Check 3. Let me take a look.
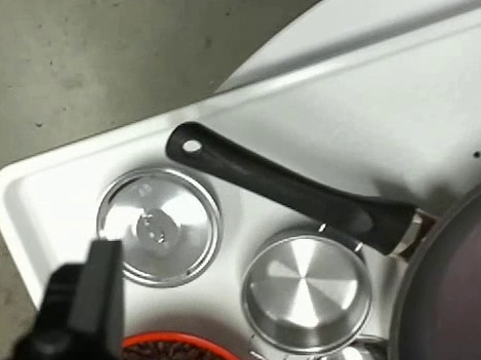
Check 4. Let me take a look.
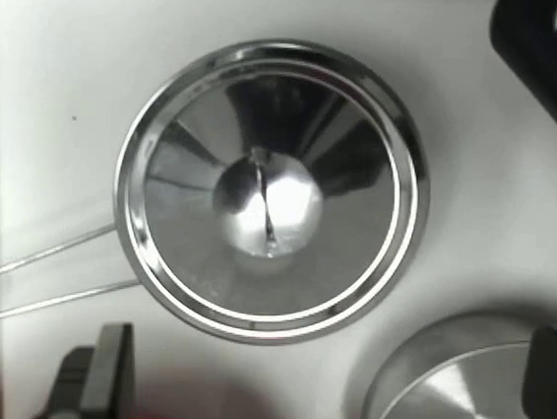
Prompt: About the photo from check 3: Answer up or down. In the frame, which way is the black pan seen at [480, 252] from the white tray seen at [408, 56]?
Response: down

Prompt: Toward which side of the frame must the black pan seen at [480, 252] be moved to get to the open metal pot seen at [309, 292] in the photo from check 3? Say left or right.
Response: left

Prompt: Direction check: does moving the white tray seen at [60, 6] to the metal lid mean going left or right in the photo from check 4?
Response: right

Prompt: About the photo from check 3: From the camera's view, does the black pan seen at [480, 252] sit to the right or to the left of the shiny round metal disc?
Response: right

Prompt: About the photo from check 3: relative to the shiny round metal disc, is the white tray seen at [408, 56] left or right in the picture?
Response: right

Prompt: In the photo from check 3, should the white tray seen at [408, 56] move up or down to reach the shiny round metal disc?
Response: down

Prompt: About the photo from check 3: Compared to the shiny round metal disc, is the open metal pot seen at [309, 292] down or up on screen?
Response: down

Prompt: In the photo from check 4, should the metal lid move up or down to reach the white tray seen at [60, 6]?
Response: up

